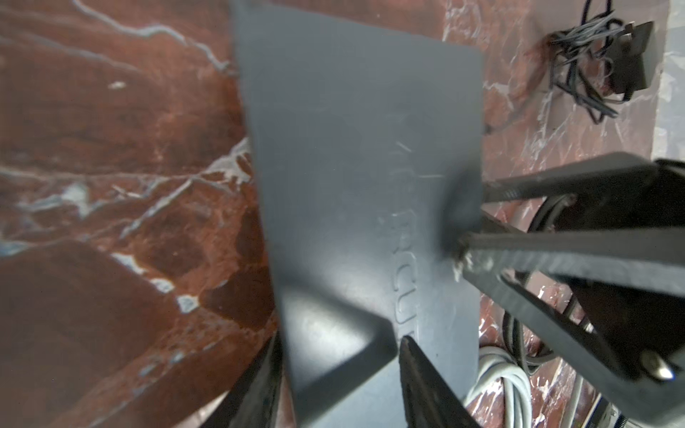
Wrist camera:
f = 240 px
Q1. what depth is the point at (x=386, y=317) at
Report lengths in cm.
A1. approx. 9.0 cm

Q2. Give the depth of the point at (x=335, y=409) relative to the camera. Report lengths in cm.
A2. approx. 8.3 cm

Q3. Quick one: depth of the point at (x=74, y=125) (cm)?
A3. approx. 6.2 cm

Q4. What distance separates the point at (x=136, y=250) from the point at (x=386, y=317) (cm)?
A4. approx. 8.4 cm

Q5. The point at (x=137, y=100) closer than 14 cm to the lens? Answer yes or no.
A5. yes

